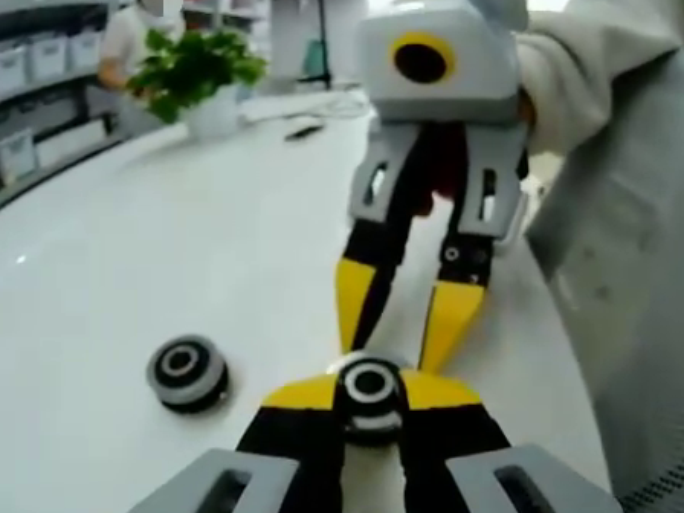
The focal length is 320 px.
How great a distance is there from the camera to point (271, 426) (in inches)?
2.92

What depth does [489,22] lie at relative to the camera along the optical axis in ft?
0.326

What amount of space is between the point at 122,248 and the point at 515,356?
1.145 ft

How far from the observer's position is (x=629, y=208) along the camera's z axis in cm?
15.2

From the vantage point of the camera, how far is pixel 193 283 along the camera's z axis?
22.6 centimetres

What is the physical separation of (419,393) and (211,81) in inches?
29.46

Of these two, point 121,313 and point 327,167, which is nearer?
point 121,313

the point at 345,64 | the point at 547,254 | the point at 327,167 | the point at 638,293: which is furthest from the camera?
the point at 345,64

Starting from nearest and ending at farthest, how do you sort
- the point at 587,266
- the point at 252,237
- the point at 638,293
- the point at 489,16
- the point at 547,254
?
the point at 489,16
the point at 638,293
the point at 587,266
the point at 547,254
the point at 252,237

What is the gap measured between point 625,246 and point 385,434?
186 millimetres

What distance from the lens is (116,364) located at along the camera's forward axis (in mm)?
157

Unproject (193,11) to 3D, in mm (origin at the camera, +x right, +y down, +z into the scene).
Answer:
(-1607, -2438, 2363)

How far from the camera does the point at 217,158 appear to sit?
0.550 metres

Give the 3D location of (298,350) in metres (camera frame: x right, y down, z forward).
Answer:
(-0.024, 0.051, 0.169)

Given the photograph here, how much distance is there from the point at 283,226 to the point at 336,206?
2.32 inches

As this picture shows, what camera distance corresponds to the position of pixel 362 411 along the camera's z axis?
0.117 metres

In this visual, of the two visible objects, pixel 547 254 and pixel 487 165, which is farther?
pixel 547 254

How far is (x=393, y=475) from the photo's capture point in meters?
0.106

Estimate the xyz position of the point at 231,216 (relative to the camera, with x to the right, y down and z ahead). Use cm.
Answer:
(-11.5, -4.0, 32.2)

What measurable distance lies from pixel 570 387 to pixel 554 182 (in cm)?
18.0

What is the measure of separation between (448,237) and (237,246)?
19.0cm

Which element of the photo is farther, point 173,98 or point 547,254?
point 173,98

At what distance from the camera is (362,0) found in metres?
4.005
